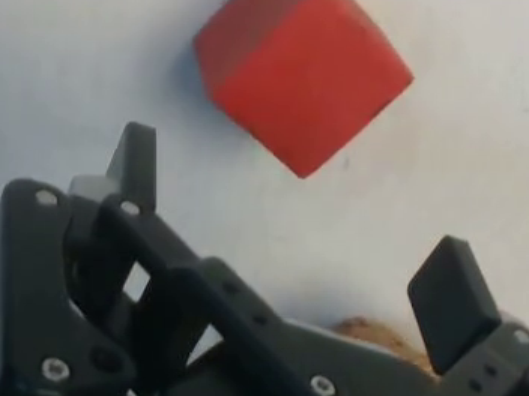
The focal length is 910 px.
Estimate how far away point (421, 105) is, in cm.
36.1
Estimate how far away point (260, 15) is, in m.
0.299
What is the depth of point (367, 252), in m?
0.403
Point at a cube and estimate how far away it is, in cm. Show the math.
Pixel: (299, 60)
Edge pixels: (232, 119), (356, 3)
Span in the image = sqrt((356 - 232)^2 + (119 - 3)^2) = 170 px
Actual span: about 5.2 cm
Depth = focal length * actual span / span in the image = 910 * 5.2 / 170 = 27.8 cm
